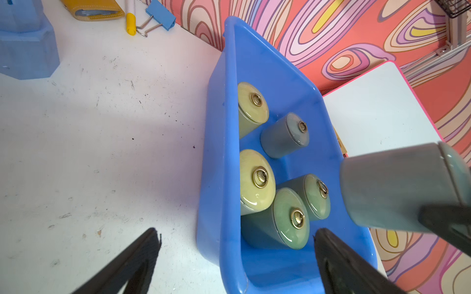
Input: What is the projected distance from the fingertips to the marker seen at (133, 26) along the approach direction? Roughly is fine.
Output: The marker seen at (133, 26) is 29 centimetres ahead.
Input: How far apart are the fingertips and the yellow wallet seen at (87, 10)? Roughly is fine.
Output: Something like 37 centimetres.
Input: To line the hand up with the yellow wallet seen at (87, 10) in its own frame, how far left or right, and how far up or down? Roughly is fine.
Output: Move 23 centimetres to the left and 15 centimetres up.
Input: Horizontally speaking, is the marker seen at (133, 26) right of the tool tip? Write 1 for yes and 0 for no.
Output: 0
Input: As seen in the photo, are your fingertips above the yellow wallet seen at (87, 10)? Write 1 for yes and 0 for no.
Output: 0.
